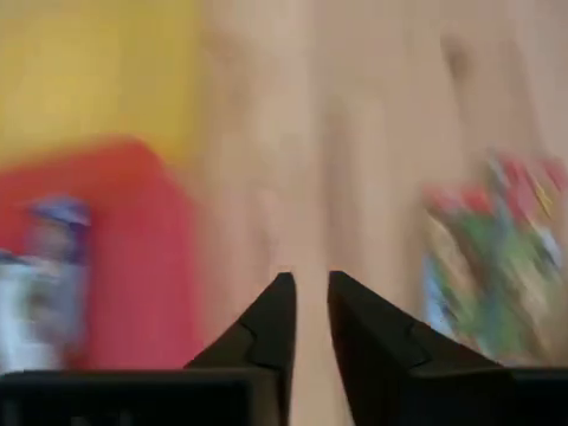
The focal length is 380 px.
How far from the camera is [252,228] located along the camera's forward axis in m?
0.25

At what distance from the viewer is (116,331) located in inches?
9.73

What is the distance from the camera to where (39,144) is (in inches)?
11.66

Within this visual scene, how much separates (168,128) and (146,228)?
77mm

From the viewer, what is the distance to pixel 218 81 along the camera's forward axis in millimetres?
287

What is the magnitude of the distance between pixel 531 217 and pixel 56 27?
388 millimetres

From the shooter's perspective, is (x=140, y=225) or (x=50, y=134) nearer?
(x=140, y=225)

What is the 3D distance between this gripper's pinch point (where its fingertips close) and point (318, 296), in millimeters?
129

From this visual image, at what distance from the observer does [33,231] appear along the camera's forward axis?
0.857 ft

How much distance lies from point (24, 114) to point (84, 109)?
56mm

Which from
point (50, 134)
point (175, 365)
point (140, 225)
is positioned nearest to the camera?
point (175, 365)

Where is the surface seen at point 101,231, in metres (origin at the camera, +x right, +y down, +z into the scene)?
(-0.129, 0.013, 0.266)

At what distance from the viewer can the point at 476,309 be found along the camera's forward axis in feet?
0.67

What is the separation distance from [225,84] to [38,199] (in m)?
0.15

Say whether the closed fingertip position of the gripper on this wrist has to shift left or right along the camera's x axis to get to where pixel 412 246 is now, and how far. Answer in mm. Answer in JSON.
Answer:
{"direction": "right", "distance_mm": 70}

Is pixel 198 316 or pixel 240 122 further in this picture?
pixel 240 122

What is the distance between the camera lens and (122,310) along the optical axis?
9.84 inches

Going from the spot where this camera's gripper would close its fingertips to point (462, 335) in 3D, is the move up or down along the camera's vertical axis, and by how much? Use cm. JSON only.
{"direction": "down", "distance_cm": 4.4}

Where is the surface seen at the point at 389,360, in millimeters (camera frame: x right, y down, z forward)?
(17, 24, 63)

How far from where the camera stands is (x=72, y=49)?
31.5 centimetres

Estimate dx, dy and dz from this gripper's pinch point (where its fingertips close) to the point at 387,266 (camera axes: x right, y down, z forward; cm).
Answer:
(5.5, 1.2, 12.2)

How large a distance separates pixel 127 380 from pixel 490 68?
28.9 cm

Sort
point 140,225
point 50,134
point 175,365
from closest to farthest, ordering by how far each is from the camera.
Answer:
point 175,365 < point 140,225 < point 50,134

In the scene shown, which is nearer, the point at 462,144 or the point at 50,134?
the point at 462,144

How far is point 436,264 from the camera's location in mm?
223

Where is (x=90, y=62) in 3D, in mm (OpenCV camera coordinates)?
(-159, -124, 309)

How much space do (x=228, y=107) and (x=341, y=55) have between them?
0.291ft
